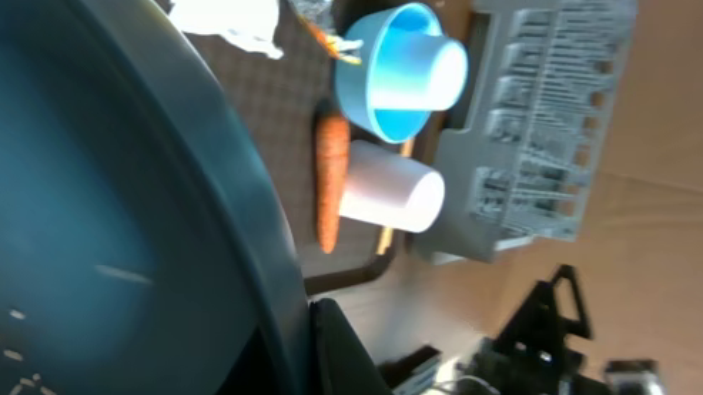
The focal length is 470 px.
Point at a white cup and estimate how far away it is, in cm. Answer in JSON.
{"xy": [394, 197], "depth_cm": 39.2}
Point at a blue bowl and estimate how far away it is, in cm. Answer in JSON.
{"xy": [394, 126], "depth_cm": 42.3}
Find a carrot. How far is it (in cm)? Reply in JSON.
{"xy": [332, 129], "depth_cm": 38.0}
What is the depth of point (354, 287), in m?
0.499
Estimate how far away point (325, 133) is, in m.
0.381
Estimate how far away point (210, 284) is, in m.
0.108
